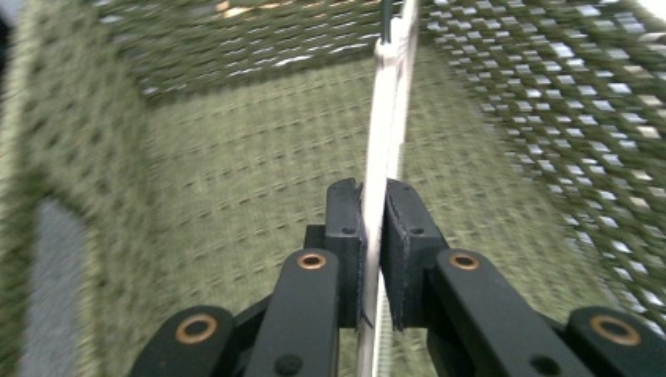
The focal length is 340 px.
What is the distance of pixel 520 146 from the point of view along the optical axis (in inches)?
9.44

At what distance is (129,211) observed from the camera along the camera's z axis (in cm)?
18.5

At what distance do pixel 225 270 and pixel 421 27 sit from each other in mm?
268

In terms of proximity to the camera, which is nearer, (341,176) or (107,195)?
(107,195)

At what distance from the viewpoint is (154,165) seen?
0.792 feet

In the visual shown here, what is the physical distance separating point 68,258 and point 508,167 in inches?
10.10

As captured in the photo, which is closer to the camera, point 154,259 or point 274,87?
point 154,259

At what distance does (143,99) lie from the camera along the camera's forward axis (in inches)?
10.19

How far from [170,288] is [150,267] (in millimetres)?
17

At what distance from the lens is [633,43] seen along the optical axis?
0.153 meters

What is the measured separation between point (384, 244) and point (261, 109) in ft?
0.670

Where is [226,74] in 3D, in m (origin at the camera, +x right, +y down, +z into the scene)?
(-0.085, -0.091, 0.272)

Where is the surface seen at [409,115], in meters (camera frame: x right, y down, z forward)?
(0.059, -0.057, 0.267)

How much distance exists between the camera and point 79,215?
0.447ft

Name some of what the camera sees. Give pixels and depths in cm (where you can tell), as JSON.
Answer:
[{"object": "cream hanger", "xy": [388, 142]}, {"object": "green basket", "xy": [195, 195], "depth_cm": 23.0}]

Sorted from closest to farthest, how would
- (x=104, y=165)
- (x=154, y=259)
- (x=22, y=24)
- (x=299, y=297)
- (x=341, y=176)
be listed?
(x=299, y=297)
(x=22, y=24)
(x=104, y=165)
(x=154, y=259)
(x=341, y=176)

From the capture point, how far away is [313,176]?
0.238 metres

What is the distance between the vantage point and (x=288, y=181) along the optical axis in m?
0.236
